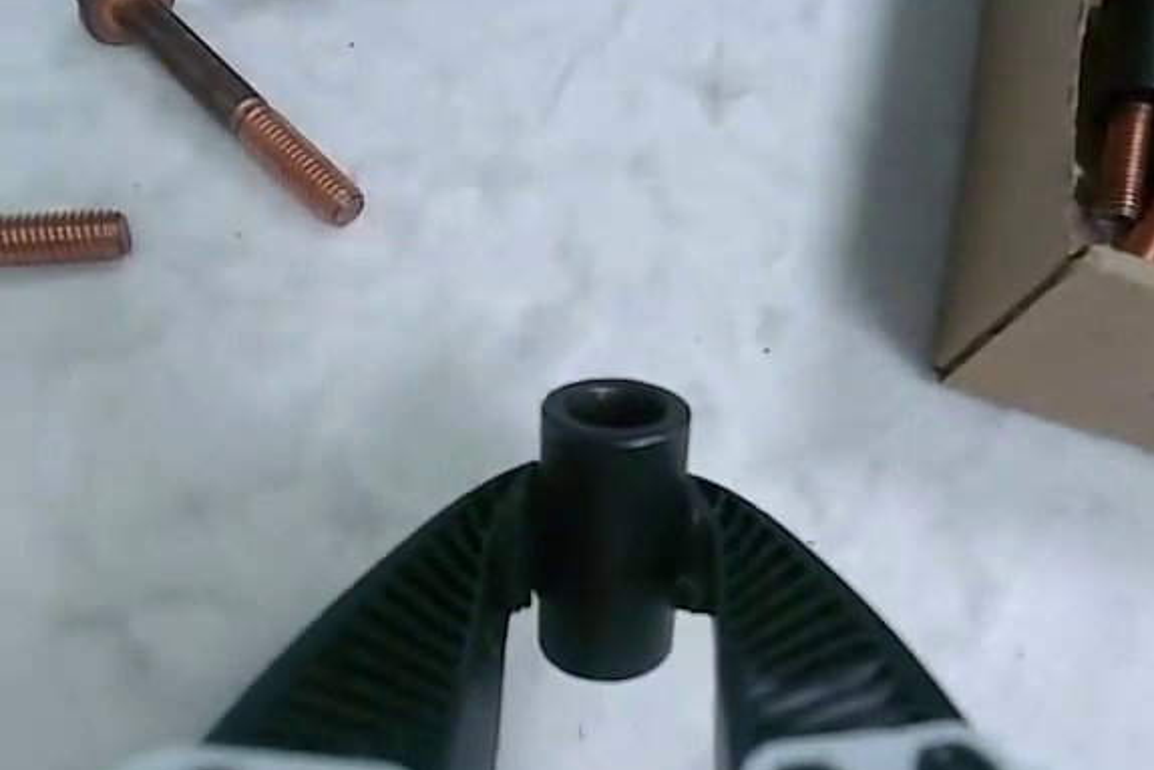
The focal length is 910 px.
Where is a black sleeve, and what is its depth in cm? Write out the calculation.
Location: (614, 533)
Edge pixels: (620, 378), (620, 680)
Apparent span = 680 - 378 = 302 px
Physical span ≈ 4.0 cm
Depth = focal length × physical span / apparent span = 910 × 4.0 / 302 = 12.1 cm
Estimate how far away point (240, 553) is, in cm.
15.8
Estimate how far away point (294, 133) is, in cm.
18.1
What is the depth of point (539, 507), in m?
0.119
